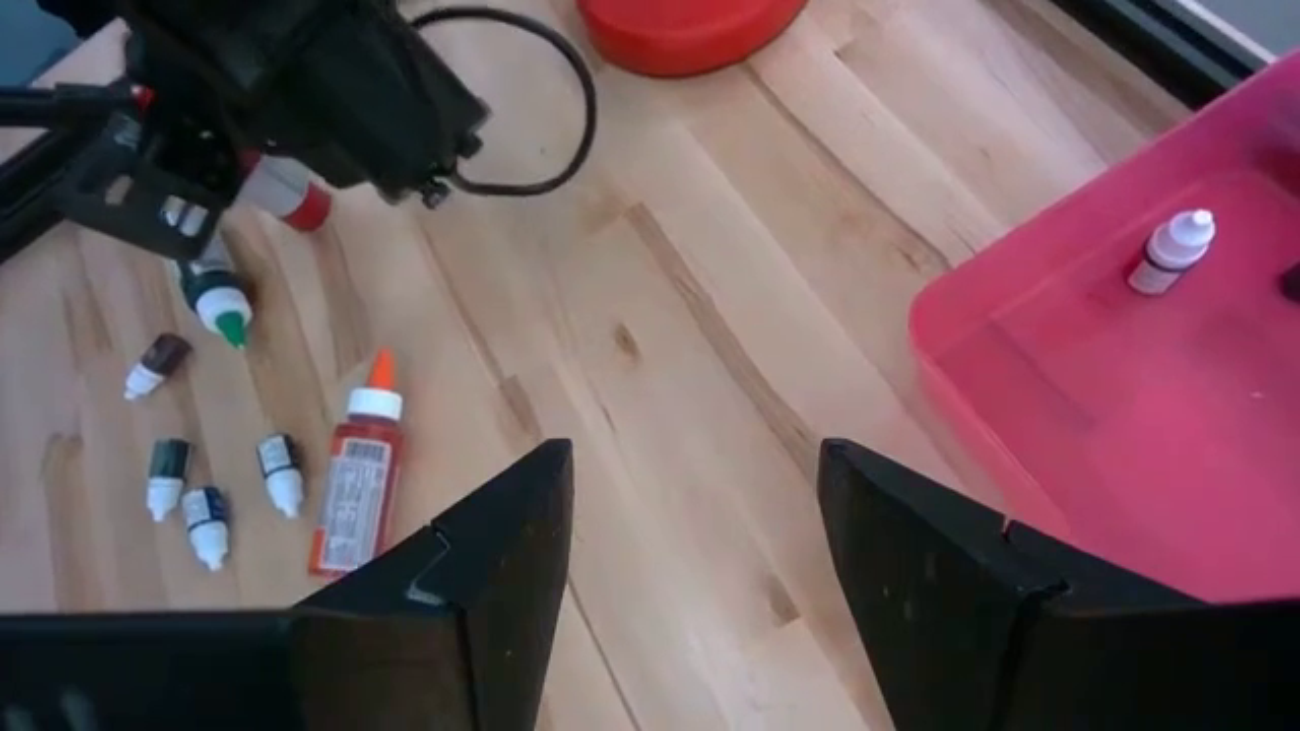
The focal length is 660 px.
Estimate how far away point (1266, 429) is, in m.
0.253
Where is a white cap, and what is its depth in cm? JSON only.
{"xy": [372, 403], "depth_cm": 34.6}
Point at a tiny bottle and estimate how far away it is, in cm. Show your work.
Position in the image: (350, 528)
Edges: (332, 458), (398, 471)
Size in pixels = √((398 - 332)² + (471 - 458)²) = 67 px
True size ≈ 3.2 cm
Depth = focal length × true size / size in pixels = 660 × 3.2 / 67 = 31.5 cm
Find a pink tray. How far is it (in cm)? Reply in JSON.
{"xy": [1118, 394], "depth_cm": 27.1}
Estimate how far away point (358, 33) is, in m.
0.232
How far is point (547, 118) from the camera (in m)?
0.408
